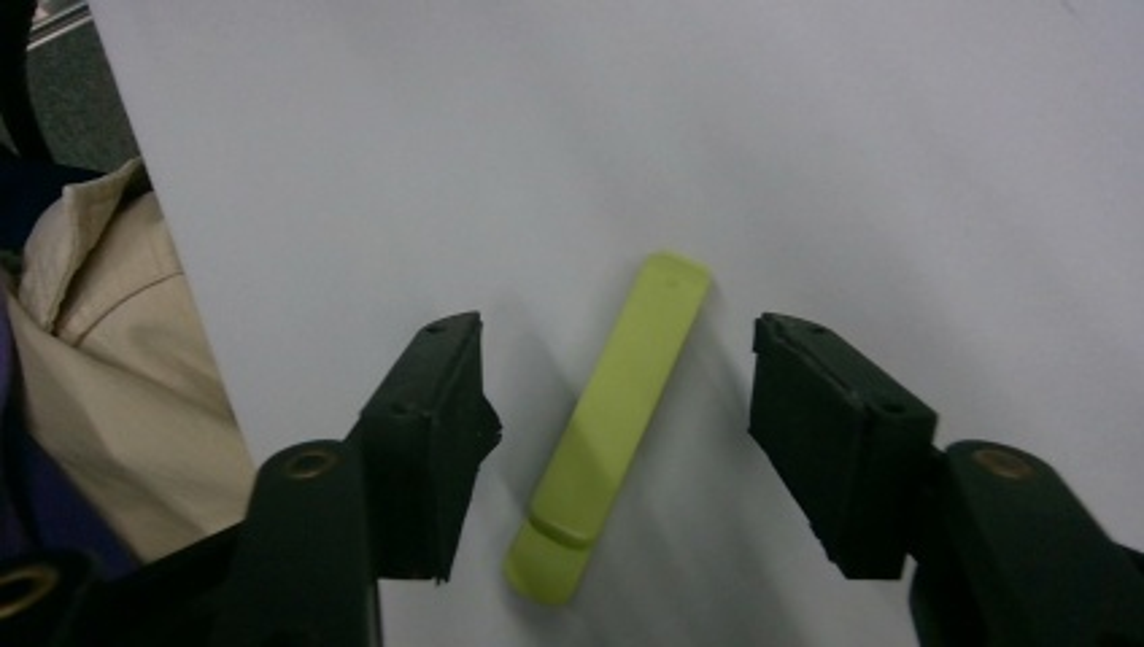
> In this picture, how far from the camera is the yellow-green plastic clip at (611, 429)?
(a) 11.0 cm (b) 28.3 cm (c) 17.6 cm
a
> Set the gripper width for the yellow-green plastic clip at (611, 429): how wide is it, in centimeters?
1.3 cm
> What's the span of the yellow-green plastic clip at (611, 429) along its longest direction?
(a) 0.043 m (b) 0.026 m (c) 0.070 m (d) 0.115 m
c
